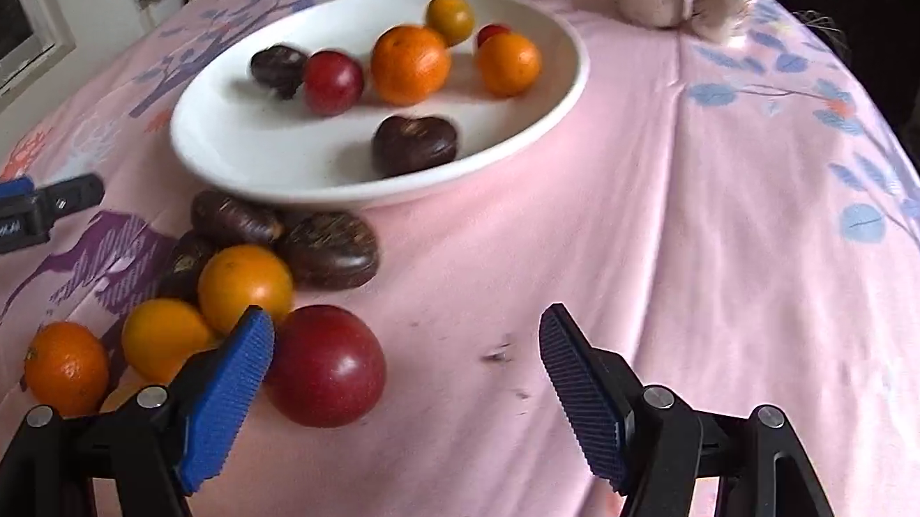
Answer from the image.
- closest to lens, the pink cloth or the white plate: the pink cloth
- required jaw opening for the orange at pixel (411, 62): 2 inches
- Distance (the pink cloth at pixel (728, 219), the orange at pixel (411, 62)): 7 inches
